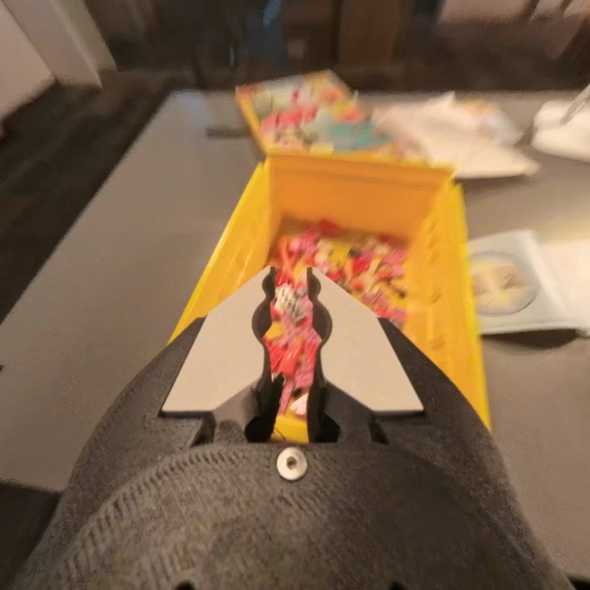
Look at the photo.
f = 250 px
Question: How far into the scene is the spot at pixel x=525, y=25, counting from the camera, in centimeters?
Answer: 255.4 cm

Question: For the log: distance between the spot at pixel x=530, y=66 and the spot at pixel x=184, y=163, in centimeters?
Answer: 320.6 cm

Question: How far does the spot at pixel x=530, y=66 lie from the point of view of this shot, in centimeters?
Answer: 208.5 cm

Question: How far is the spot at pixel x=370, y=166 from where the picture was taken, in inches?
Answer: 11.2 in

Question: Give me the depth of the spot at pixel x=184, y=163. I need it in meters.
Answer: 0.458 m

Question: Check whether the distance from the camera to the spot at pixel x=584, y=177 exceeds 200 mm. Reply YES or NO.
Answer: YES

